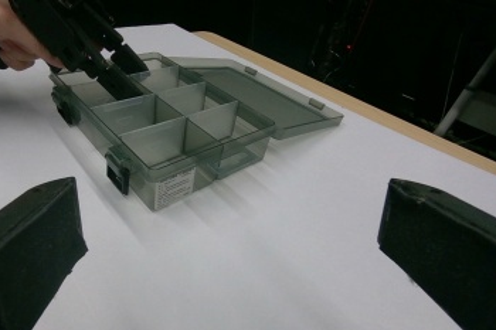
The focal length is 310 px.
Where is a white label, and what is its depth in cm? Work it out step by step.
Pixel: (176, 187)
Opposite edges: (154, 197), (193, 179)
Size in pixels = √((193 − 154)² + (197 − 179)²) = 43 px
Actual size ≈ 3.3 cm
Depth = focal length × actual size ÷ size in pixels = 310 × 3.3 ÷ 43 = 23.8 cm
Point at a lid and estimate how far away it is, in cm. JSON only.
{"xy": [298, 112], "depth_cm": 37.5}
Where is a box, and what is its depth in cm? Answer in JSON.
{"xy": [177, 136], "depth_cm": 26.8}
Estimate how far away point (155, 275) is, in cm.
19.1
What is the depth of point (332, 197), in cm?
26.5
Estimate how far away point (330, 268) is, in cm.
20.8
